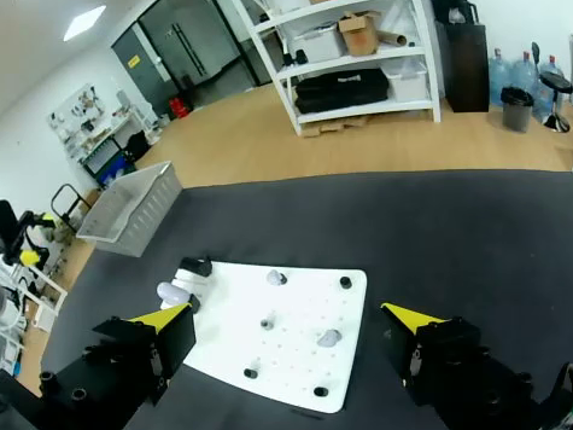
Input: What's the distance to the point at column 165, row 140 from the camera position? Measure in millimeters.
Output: 3924 mm
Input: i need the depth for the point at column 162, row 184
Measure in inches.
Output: 21.5 in
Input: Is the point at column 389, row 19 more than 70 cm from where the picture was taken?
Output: yes
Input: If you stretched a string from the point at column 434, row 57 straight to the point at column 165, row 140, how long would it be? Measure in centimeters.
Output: 405.4 cm
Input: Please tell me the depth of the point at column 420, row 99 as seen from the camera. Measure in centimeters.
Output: 155.6 cm
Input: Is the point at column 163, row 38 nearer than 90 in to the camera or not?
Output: no
